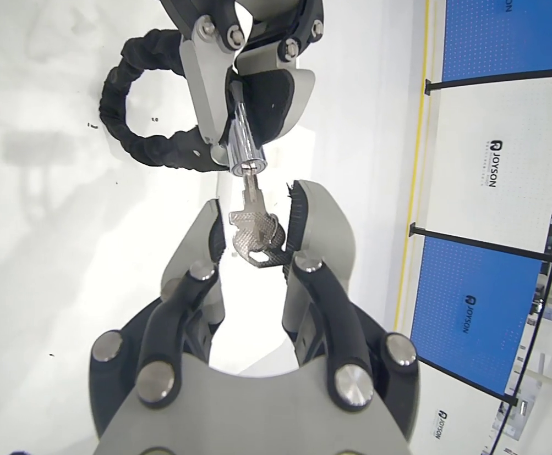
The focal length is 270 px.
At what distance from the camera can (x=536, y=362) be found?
9.626ft

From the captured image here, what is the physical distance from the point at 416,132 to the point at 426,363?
2.663 meters

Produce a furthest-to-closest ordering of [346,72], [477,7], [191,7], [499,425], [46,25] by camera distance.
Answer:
1. [499,425]
2. [477,7]
3. [346,72]
4. [46,25]
5. [191,7]

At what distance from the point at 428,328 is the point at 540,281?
117.8cm

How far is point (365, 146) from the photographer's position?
1.945 metres

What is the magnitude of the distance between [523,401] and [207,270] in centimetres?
476.5

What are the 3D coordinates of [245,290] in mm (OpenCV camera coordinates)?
(-68, 133, 568)

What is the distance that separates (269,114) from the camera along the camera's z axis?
133mm

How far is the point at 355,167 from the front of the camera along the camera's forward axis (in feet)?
6.228

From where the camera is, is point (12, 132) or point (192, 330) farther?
point (12, 132)

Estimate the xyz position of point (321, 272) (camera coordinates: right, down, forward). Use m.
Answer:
(0.014, 0.015, 0.089)

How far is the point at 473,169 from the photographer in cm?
260.2

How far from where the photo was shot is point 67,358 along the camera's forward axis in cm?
35.9

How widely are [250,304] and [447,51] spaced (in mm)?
3243

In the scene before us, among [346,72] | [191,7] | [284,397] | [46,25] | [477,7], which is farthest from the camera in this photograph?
[477,7]

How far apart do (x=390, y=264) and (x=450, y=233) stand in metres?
0.785

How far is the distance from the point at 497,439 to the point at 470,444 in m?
0.302

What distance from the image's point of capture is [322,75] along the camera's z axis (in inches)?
56.88

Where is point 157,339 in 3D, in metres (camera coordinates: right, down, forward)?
(-0.030, 0.028, 0.067)

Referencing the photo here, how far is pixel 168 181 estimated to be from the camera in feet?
1.308

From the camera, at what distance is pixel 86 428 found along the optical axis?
1.310 ft

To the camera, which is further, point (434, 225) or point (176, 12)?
point (434, 225)

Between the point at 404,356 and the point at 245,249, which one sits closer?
the point at 404,356
